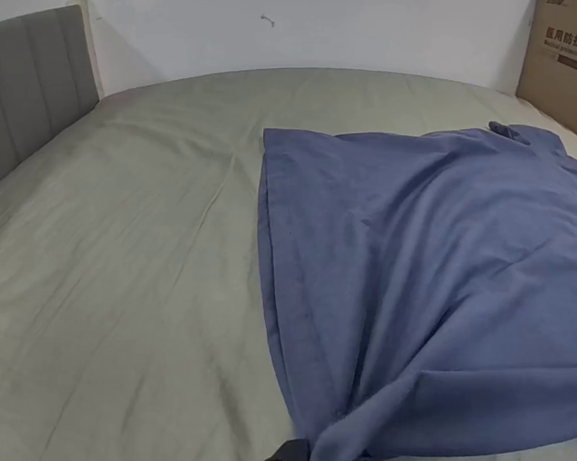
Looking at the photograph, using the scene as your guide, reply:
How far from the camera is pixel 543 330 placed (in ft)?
0.590

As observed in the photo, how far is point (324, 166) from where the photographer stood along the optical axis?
1.176ft

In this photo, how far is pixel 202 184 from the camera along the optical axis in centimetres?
37.9

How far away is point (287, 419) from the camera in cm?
16.1

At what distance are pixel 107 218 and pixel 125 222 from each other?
33 millimetres

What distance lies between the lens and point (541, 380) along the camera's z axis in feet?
0.451

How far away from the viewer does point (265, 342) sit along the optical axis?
0.205m

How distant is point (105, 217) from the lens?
344 mm

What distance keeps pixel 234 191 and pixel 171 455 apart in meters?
0.269

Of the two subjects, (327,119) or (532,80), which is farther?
(532,80)

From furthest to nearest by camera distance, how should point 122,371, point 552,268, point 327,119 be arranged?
point 327,119 → point 552,268 → point 122,371

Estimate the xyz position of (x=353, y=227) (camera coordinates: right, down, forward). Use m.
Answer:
(0.053, -0.004, 0.268)

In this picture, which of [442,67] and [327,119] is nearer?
[327,119]

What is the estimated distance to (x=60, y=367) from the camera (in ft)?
0.636

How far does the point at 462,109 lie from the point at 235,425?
2.572ft

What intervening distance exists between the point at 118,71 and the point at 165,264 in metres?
1.074

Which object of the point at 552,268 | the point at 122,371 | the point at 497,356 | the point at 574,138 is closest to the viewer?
the point at 497,356

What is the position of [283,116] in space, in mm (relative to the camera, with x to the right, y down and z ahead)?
(-11, -202, 566)

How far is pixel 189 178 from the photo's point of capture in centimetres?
39.2

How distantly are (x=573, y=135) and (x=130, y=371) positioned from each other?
110.6cm

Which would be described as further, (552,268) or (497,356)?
(552,268)

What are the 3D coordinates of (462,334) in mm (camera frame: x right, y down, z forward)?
(107, 61, 175)

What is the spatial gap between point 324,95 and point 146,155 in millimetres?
403
